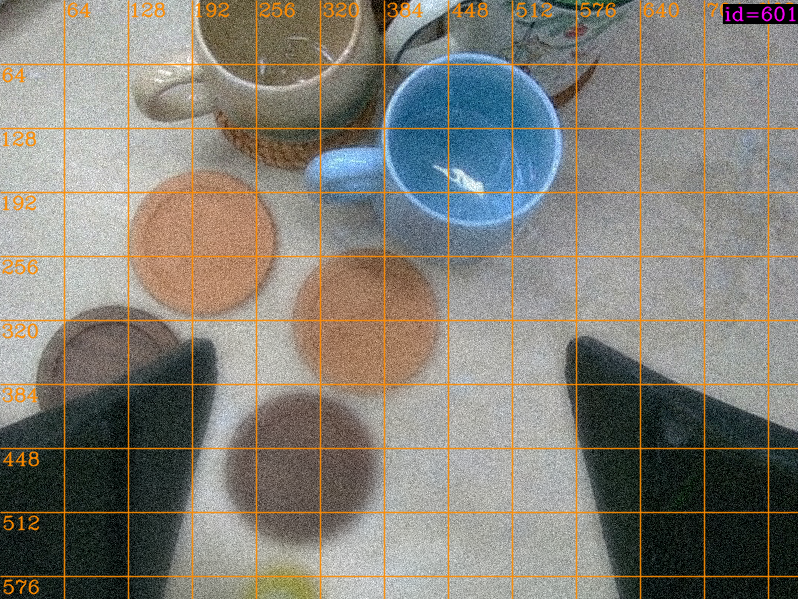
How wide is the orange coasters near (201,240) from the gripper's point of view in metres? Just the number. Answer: 0.090
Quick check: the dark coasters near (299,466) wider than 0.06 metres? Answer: Yes.
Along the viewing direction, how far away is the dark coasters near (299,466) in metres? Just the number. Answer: 0.361
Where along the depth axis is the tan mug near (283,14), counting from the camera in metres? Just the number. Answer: 0.350
